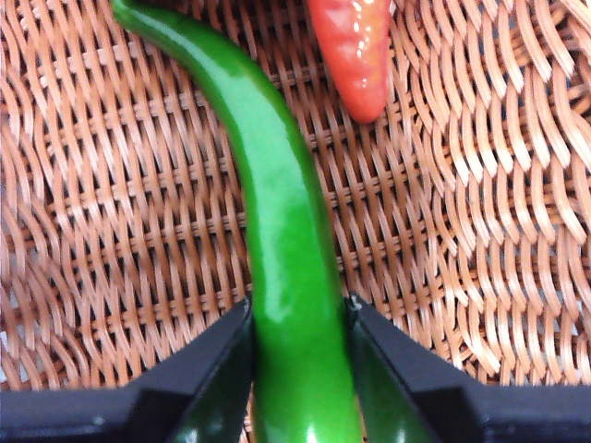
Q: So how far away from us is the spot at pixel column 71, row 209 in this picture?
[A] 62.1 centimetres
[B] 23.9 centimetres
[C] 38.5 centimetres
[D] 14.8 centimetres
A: D
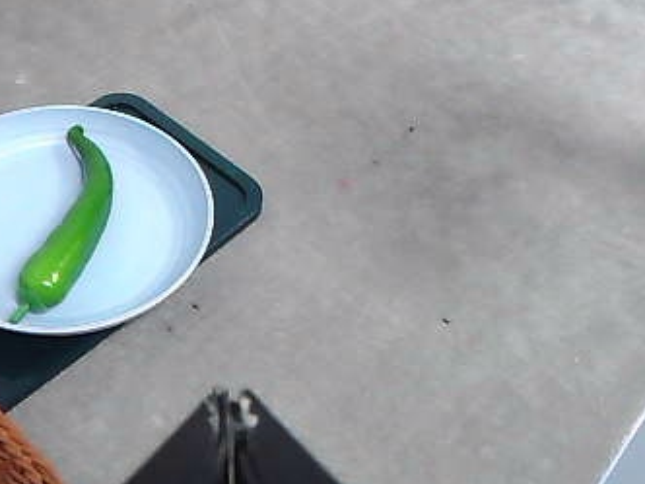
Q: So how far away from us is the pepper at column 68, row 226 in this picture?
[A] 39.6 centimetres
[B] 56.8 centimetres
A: B
